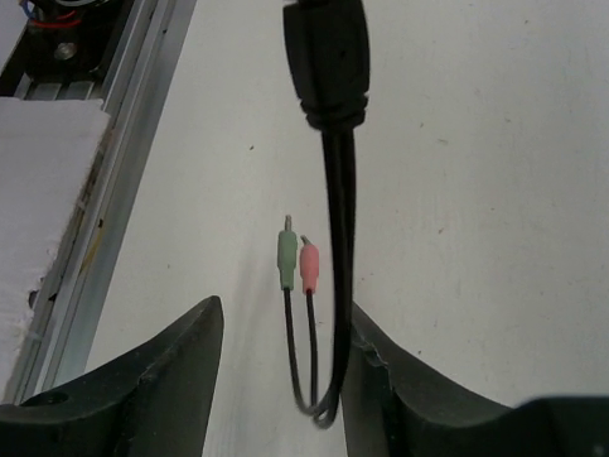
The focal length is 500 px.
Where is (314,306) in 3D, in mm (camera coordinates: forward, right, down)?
(279, 6, 44)

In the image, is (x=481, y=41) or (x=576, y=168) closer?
(x=576, y=168)

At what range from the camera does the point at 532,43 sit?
357 millimetres

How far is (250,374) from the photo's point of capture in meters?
0.264

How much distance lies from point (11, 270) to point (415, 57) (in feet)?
1.036

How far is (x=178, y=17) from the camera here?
450 mm

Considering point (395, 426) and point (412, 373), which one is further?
point (412, 373)

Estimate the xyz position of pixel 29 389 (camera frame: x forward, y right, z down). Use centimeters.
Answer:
(28.4, -16.3, 9.5)

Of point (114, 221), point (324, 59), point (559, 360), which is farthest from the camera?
point (114, 221)

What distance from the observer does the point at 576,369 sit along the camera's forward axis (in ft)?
0.797

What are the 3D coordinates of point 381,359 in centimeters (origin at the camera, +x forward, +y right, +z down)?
(9.8, 1.5, 2.6)

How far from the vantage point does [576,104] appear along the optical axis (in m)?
0.325

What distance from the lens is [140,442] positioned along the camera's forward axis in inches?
2.52

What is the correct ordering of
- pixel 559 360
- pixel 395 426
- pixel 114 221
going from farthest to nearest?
pixel 114 221 → pixel 559 360 → pixel 395 426

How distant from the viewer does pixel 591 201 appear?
28.8 centimetres

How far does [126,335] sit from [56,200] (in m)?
0.123

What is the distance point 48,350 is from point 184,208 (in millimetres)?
121

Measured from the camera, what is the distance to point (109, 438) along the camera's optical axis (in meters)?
0.051

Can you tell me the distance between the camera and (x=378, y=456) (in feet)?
0.248

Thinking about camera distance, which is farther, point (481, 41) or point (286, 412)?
point (481, 41)

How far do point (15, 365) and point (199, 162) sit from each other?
0.172 meters

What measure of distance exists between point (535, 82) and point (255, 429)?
11.25 inches

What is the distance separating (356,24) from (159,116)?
315mm
